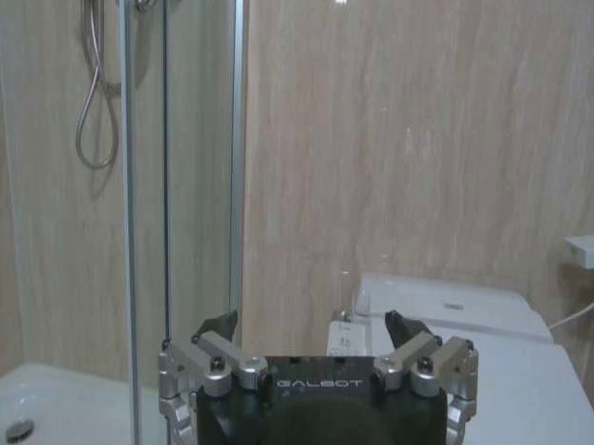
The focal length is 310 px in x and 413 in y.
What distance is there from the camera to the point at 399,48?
2.840 feet

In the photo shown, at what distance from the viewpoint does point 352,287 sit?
0.928 meters

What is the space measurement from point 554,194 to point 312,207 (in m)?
0.660

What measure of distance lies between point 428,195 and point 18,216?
139.7 cm

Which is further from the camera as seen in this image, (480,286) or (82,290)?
(82,290)

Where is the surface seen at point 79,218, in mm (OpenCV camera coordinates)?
(-760, -11, 1069)

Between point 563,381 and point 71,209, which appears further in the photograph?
point 71,209

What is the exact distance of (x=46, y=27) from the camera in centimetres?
101.2

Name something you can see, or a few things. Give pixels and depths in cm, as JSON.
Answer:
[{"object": "lid", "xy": [525, 373], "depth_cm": 55.3}]

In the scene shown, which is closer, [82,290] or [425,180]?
[425,180]

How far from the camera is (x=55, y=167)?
1061 millimetres

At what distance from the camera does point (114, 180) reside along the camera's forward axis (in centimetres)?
103.4

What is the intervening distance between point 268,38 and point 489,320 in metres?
0.799

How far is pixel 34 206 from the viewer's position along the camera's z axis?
109.1 centimetres

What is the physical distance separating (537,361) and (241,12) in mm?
954

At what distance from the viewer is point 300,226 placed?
942 millimetres

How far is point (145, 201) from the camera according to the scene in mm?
520

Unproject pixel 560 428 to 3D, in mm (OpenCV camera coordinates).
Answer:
(440, 258, 508)
